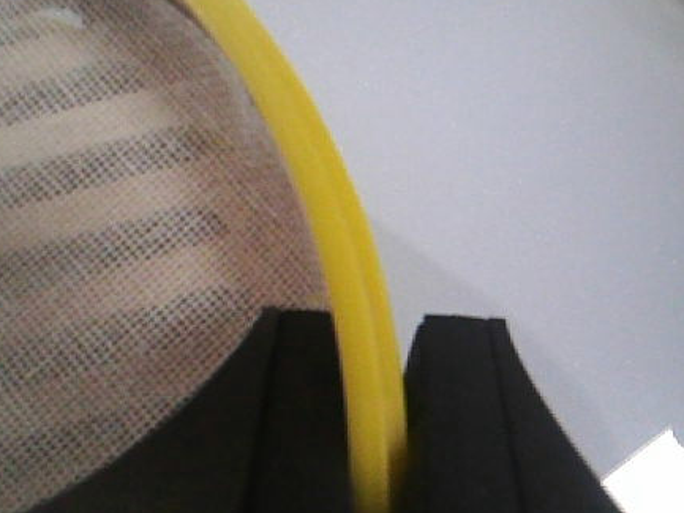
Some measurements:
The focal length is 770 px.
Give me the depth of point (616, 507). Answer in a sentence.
Relative to the camera, point (616, 507) sits at a depth of 78 mm.
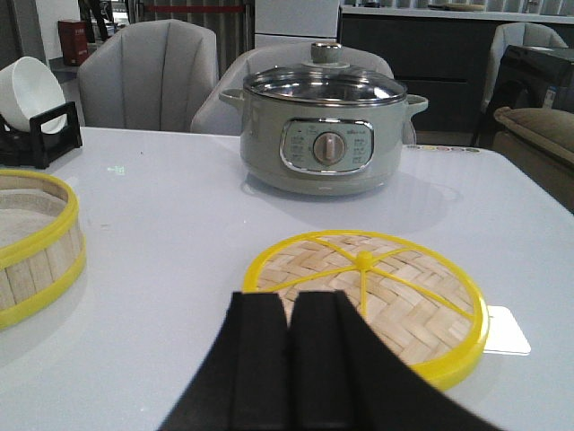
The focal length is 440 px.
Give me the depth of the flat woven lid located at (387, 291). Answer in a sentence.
Relative to the camera, the flat woven lid located at (387, 291) sits at a depth of 375 mm.
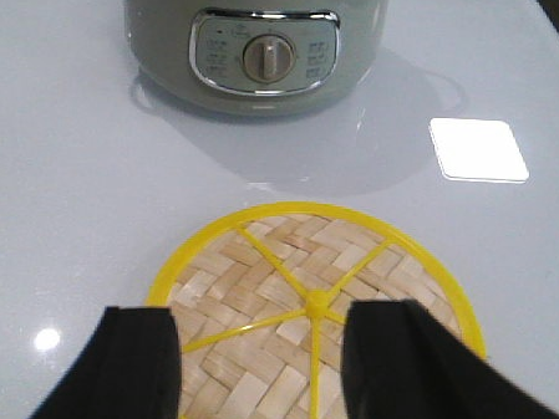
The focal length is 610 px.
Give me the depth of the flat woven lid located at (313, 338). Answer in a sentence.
Relative to the camera, the flat woven lid located at (313, 338) sits at a depth of 371 mm.
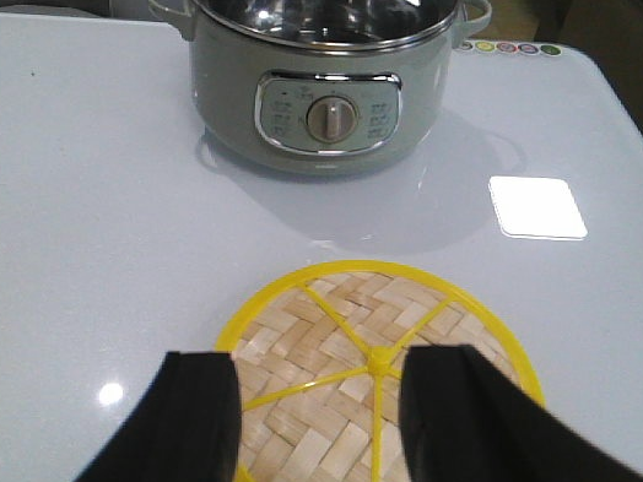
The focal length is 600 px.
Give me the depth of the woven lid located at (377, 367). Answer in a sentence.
Relative to the camera, the woven lid located at (377, 367) sits at a depth of 375 mm.
